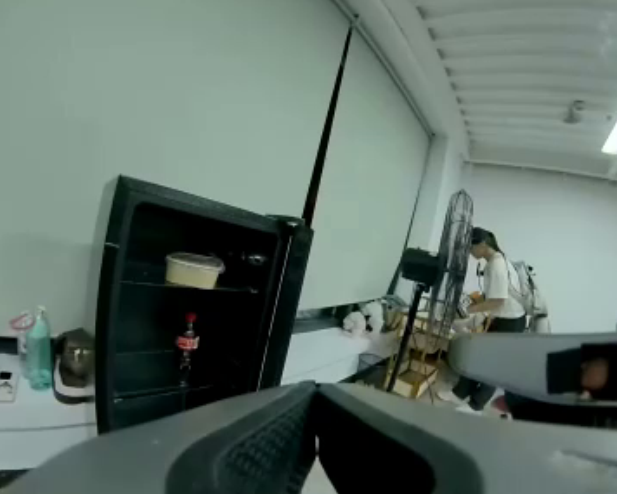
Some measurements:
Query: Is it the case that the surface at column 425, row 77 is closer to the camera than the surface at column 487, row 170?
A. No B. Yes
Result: B
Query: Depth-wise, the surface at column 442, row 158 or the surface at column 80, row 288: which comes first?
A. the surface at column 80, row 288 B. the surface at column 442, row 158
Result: A
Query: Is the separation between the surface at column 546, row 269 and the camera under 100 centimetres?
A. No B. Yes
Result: A
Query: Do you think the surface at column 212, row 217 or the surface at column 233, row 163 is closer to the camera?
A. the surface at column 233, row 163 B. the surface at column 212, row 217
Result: B
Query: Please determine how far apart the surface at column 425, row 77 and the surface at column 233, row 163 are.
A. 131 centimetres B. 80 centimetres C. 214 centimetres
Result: C
